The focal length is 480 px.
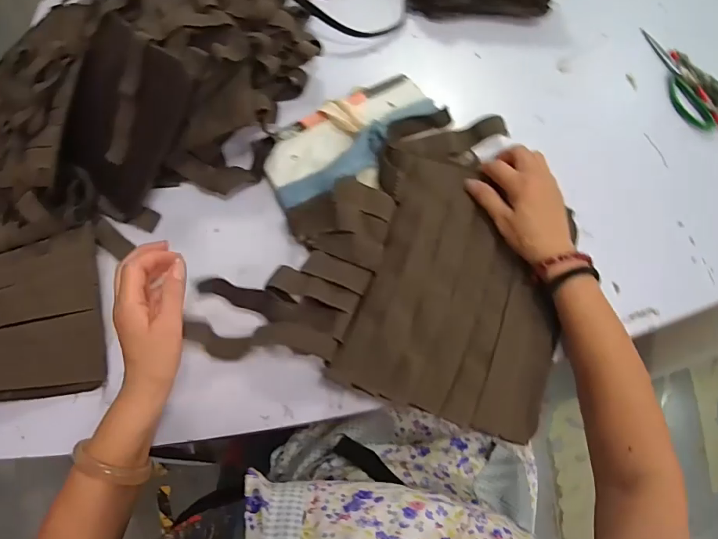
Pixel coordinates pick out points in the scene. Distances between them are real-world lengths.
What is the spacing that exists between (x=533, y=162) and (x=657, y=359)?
0.744 m

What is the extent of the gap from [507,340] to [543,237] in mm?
95

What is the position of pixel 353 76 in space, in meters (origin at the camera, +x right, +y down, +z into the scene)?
(0.000, -0.233, 0.551)

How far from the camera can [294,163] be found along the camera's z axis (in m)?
0.500

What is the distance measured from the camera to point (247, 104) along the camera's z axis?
18.07 inches

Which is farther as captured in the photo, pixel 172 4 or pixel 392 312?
pixel 172 4

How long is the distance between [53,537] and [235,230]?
13.80 inches

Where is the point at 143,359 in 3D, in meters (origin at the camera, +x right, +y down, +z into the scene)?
(-0.164, 0.069, 0.338)

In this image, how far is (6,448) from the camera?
398 millimetres

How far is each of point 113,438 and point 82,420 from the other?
116 mm

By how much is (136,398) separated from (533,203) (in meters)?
0.375

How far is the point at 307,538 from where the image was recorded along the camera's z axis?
271 mm

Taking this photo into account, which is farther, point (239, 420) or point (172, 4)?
point (172, 4)

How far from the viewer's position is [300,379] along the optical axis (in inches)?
16.31

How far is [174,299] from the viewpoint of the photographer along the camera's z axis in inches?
14.02

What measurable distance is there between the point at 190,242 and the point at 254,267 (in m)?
0.077

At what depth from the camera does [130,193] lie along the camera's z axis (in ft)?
1.571

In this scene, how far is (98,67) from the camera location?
455 millimetres

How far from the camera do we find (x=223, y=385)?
420mm

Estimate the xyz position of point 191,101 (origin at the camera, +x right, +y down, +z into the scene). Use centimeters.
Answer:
(-16.2, -17.1, 44.1)
